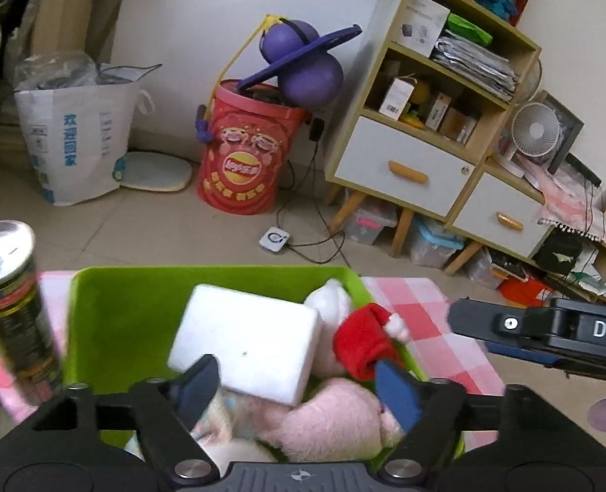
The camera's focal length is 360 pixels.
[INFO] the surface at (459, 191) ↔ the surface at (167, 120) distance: 95.5 centimetres.
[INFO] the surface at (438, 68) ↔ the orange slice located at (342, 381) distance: No orange slice visible.
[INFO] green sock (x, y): Can't see any green sock.
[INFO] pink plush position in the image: (330, 422)
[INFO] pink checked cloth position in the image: (439, 337)
